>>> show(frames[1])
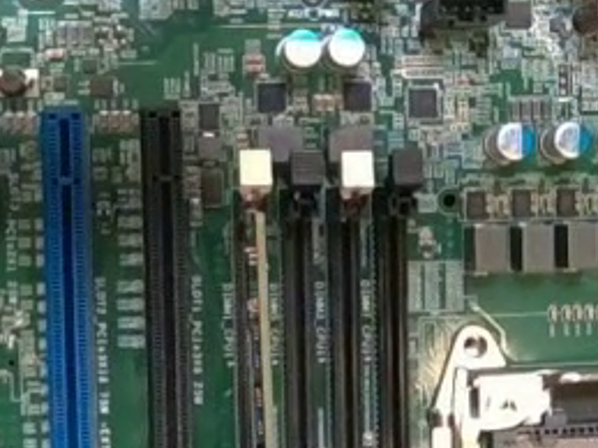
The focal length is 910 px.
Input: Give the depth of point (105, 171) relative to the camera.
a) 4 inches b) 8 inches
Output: b
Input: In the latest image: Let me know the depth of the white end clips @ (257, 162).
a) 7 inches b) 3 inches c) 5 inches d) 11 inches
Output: a
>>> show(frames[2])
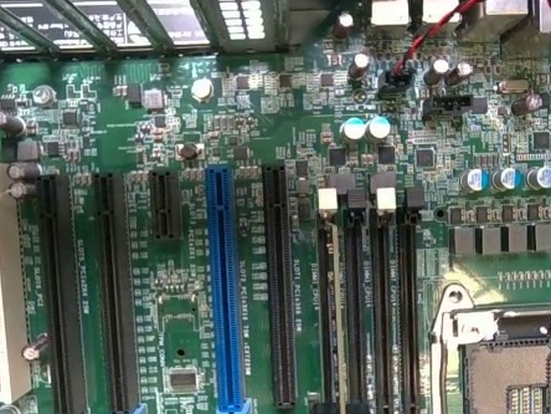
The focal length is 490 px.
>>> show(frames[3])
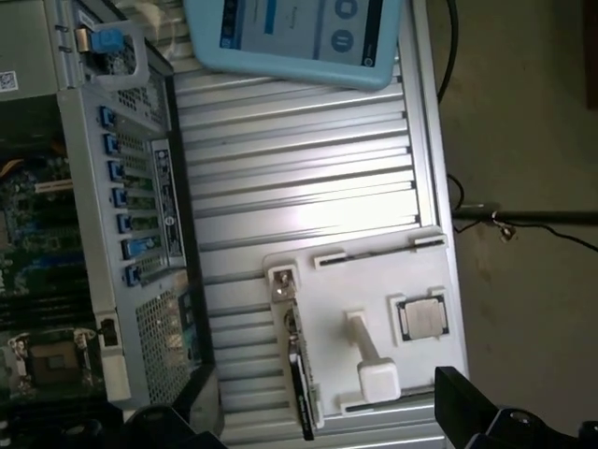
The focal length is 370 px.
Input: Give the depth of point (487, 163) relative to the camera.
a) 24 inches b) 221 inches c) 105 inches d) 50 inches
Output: d
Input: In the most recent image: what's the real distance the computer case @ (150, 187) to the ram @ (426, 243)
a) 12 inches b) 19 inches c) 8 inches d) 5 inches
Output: a
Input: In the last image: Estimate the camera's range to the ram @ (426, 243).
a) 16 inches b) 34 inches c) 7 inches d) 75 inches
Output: a
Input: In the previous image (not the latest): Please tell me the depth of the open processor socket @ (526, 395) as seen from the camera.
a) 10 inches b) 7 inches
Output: b
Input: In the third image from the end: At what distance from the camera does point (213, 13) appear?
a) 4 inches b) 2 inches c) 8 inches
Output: c
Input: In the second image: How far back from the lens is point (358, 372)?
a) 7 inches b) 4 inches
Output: a
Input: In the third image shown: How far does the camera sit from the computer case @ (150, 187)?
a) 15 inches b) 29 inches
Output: a
